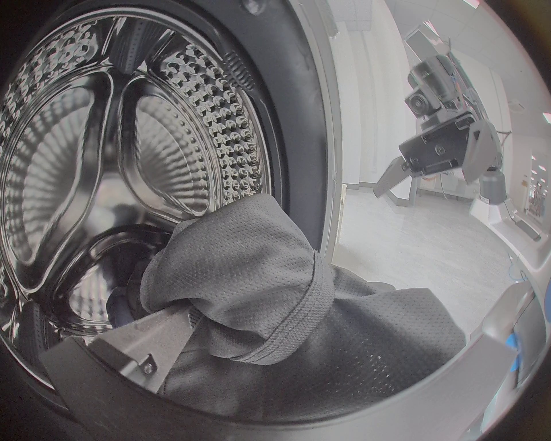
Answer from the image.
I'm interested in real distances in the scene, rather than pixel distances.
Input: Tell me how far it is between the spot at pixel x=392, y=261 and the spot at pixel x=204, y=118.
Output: 99 centimetres
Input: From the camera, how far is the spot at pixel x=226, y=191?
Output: 37 centimetres
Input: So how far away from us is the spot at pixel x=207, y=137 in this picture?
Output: 31 centimetres
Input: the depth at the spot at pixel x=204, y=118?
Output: 28 centimetres
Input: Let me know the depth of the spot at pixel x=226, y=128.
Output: 28 centimetres
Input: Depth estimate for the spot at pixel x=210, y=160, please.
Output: 35 centimetres
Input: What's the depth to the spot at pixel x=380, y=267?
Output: 64 centimetres
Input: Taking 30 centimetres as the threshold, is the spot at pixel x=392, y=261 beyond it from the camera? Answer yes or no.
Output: yes
